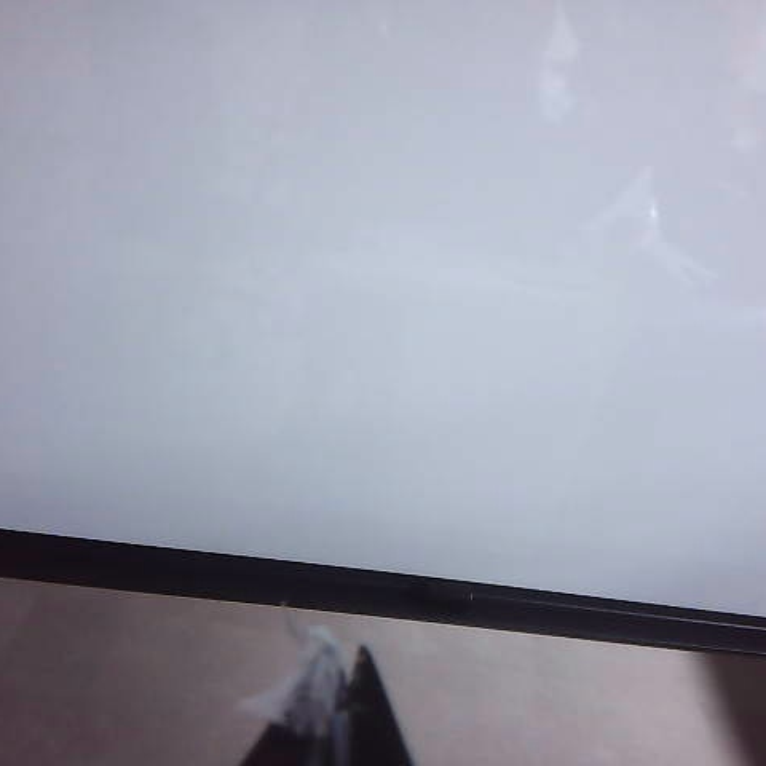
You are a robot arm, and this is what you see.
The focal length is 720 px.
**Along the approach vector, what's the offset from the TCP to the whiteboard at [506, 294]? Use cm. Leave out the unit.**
32.1

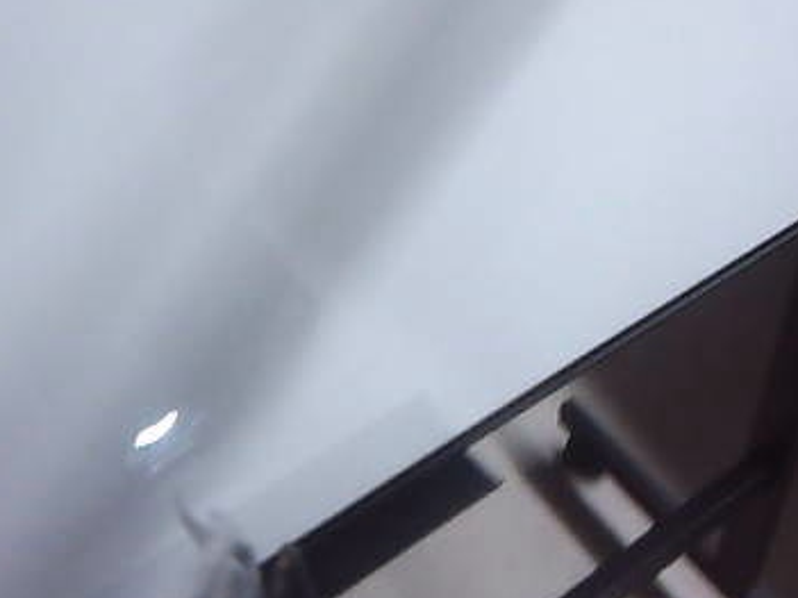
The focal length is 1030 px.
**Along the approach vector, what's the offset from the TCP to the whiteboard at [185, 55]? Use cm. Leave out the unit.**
25.1

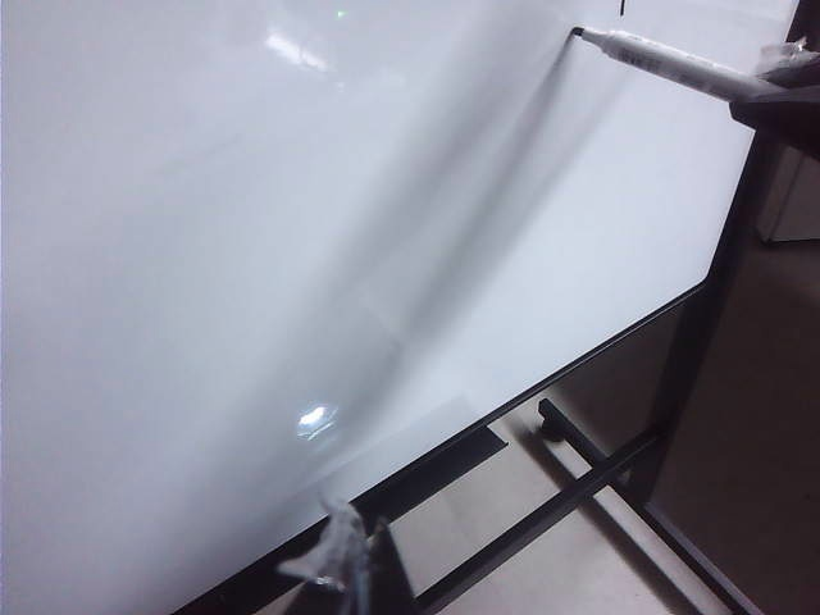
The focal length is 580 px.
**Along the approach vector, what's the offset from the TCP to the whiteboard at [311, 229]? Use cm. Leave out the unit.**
24.8

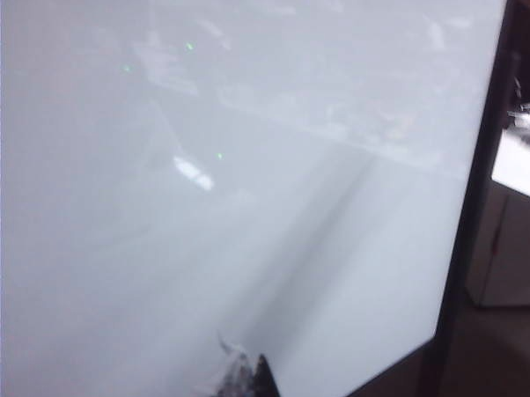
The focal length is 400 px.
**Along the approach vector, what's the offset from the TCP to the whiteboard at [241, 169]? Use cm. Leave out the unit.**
26.9

